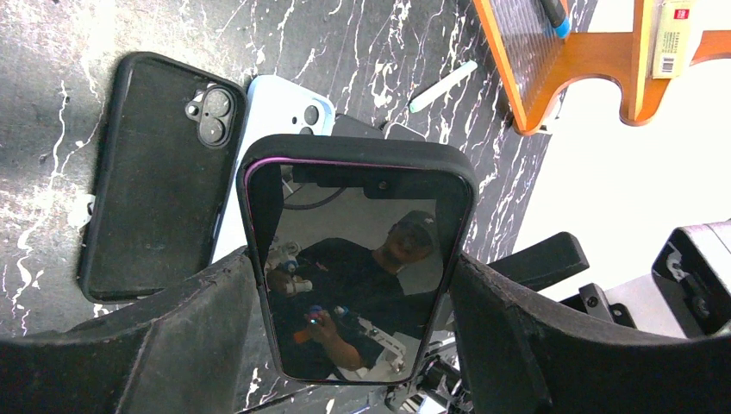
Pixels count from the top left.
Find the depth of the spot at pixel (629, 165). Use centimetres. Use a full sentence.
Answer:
Looking through the camera, the spot at pixel (629, 165) is about 68.7 centimetres away.
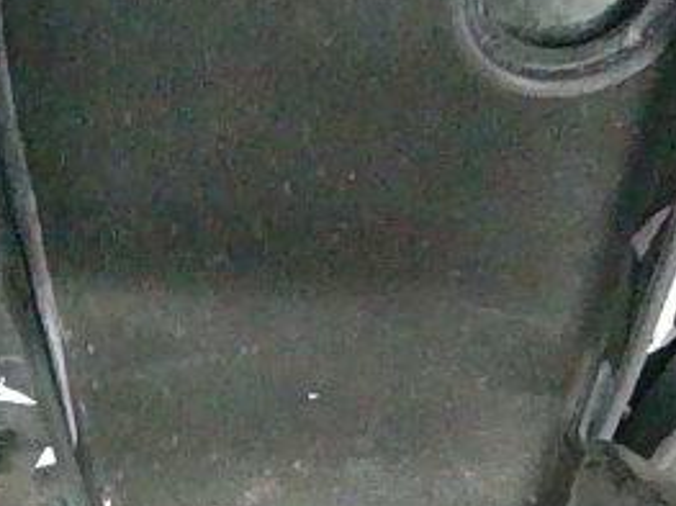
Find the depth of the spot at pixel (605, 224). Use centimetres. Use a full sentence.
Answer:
Looking through the camera, the spot at pixel (605, 224) is about 13.6 centimetres away.
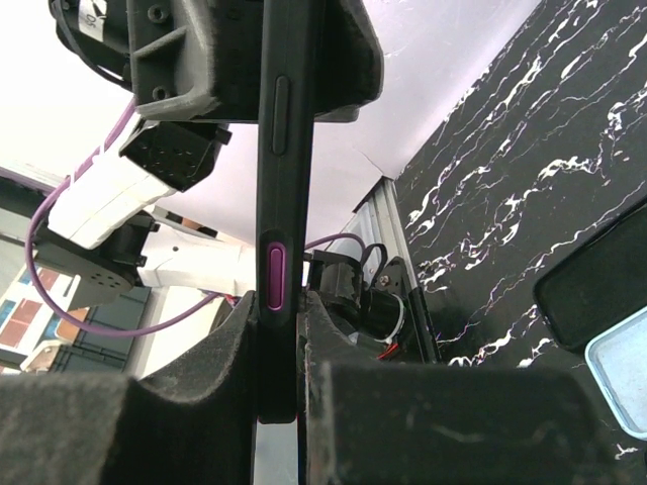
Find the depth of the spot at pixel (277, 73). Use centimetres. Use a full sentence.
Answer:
Looking through the camera, the spot at pixel (277, 73) is about 9.7 centimetres away.
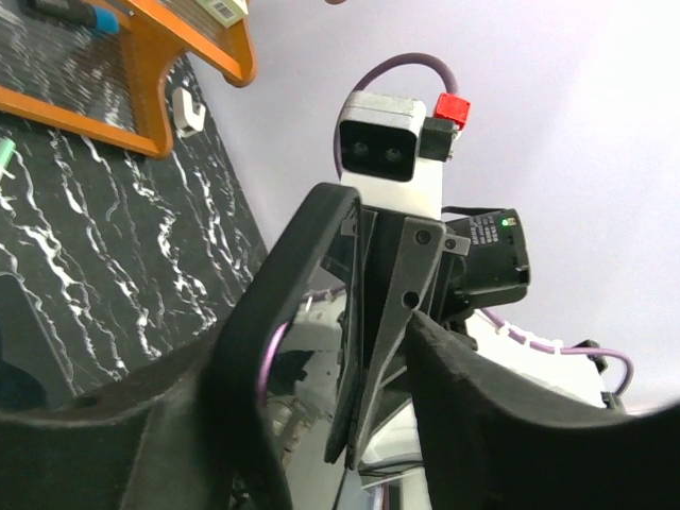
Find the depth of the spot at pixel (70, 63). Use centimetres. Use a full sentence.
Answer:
Looking through the camera, the spot at pixel (70, 63) is about 48.8 centimetres away.
